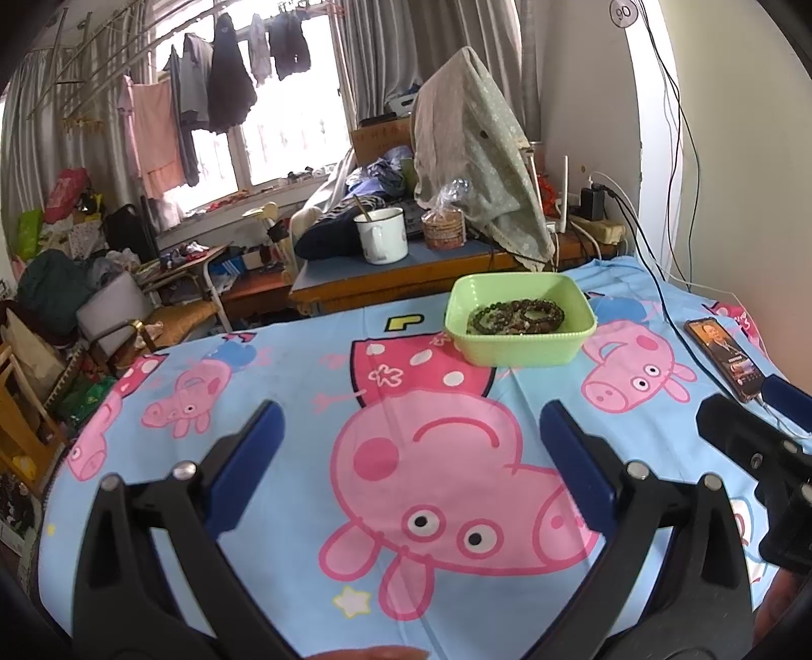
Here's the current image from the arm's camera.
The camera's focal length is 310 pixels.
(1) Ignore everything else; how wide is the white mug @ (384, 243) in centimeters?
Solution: Approx. 8 centimetres.
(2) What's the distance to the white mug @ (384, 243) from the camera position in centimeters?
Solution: Approx. 54 centimetres.
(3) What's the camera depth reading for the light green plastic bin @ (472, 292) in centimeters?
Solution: Approx. 45 centimetres.
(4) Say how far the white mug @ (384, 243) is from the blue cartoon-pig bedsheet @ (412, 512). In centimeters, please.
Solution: Approx. 44 centimetres.
